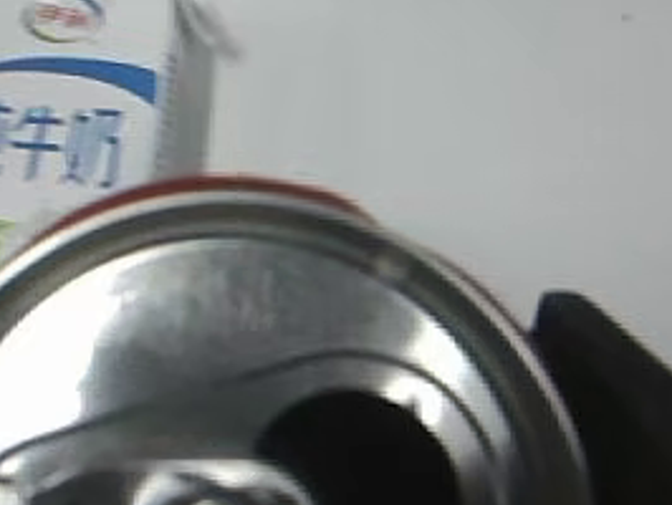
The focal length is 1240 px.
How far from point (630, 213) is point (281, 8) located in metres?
0.115

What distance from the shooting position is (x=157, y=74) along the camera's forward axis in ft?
1.047

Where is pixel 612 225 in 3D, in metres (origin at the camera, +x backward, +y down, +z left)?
(-0.354, -0.008, -0.077)

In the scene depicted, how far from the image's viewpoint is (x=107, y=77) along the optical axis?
1.045 feet

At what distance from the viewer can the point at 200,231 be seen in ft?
0.311

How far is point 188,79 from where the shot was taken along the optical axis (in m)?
0.335

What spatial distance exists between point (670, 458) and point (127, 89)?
245mm

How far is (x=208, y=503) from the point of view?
9.0cm

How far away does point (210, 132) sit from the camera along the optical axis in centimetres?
35.5

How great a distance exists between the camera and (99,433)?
0.299ft

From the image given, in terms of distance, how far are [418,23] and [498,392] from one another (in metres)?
0.278

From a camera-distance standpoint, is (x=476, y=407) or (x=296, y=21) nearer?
(x=476, y=407)

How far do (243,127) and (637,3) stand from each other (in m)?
0.119

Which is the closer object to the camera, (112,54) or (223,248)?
(223,248)

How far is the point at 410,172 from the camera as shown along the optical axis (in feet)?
1.164

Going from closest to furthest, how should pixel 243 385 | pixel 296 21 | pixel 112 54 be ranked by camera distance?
pixel 243 385 → pixel 112 54 → pixel 296 21

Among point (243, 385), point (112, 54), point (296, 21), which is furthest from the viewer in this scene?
point (296, 21)

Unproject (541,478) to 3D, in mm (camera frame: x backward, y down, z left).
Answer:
(-93, 16, -15)

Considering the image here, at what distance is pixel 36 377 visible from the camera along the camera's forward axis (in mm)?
92

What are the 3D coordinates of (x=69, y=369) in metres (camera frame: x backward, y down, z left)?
(-0.092, 0.009, 0.020)

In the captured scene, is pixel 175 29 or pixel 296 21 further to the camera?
pixel 296 21

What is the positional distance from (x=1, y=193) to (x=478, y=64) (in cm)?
14.2
